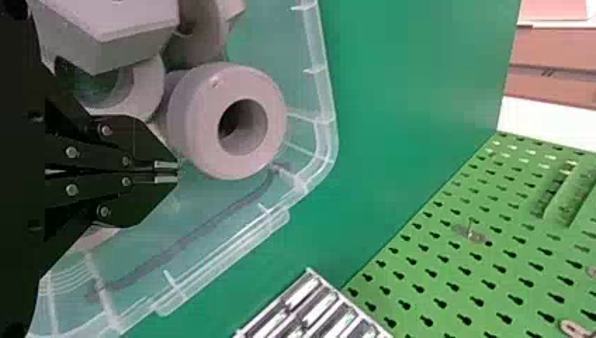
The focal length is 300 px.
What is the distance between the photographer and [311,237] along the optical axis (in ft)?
1.81

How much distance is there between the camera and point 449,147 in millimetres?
812

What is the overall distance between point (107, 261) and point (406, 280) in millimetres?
601

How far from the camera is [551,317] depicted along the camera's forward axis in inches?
22.02

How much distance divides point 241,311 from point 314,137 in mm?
352

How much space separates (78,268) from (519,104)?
1609 mm

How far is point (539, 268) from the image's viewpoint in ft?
2.11

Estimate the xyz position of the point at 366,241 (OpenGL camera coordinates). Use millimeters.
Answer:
(151, -158, -688)

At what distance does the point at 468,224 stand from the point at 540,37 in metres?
1.73

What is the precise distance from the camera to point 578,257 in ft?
2.07

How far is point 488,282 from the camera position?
24.77 inches

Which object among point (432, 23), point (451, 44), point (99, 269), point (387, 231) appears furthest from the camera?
point (387, 231)

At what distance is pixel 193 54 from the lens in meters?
0.26

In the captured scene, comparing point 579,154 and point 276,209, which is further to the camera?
point 579,154

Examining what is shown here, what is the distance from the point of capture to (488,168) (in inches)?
35.07

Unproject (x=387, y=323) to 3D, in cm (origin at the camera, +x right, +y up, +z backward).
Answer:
(18.1, -31.2, -62.1)

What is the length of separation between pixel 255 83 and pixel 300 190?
103mm

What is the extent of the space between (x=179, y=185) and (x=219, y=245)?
111 millimetres

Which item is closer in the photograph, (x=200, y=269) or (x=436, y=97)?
(x=200, y=269)

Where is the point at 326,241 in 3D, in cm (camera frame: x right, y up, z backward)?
(5.3, -13.5, -58.8)

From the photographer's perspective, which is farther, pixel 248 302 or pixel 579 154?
pixel 579 154

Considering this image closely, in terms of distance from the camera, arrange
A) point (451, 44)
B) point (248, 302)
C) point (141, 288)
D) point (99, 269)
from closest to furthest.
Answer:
point (141, 288) < point (99, 269) < point (248, 302) < point (451, 44)

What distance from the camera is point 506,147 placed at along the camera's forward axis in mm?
948
